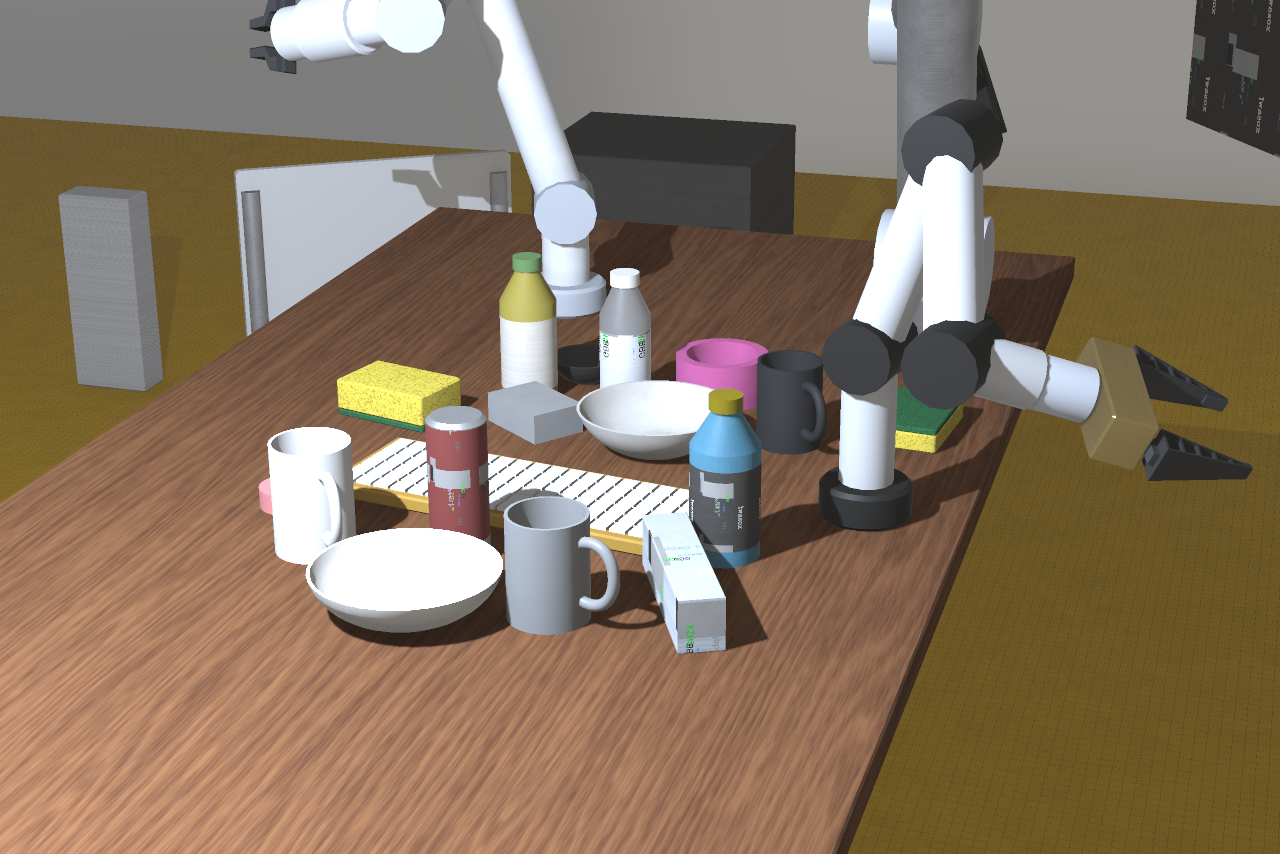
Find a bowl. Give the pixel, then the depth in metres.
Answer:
(404, 578), 1.832 metres

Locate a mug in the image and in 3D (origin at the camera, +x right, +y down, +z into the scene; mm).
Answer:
(790, 402), at (148, -24, 2095)

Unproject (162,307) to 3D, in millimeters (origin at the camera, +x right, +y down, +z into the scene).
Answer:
(-1194, -299, 5342)

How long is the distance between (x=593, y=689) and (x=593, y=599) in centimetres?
10.8

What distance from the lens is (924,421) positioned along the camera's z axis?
2.127 metres

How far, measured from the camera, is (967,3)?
2.170 m

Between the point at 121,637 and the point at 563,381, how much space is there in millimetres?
700

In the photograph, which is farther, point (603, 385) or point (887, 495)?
point (603, 385)

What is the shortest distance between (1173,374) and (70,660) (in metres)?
0.939

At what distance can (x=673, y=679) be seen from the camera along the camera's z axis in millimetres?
1674

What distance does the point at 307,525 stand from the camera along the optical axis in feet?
6.114

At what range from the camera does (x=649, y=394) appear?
2190mm

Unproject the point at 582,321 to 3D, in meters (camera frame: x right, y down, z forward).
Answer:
(-0.068, -0.124, 2.510)

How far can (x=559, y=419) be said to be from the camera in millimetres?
2152

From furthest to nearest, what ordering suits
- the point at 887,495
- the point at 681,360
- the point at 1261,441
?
the point at 1261,441, the point at 681,360, the point at 887,495

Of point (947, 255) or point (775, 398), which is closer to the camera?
point (947, 255)

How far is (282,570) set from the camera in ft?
6.122

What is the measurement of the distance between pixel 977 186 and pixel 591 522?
456 mm

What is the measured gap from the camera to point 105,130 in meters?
7.146
